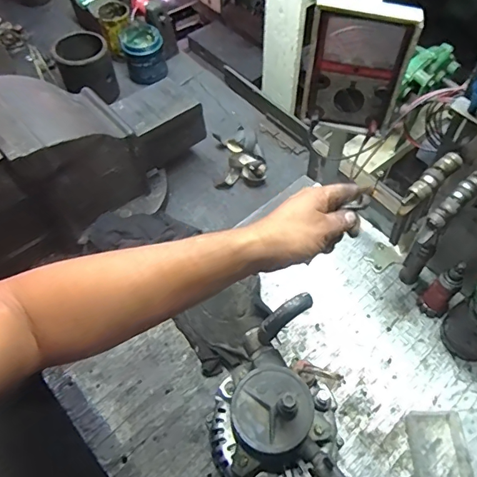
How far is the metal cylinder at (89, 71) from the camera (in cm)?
97.1
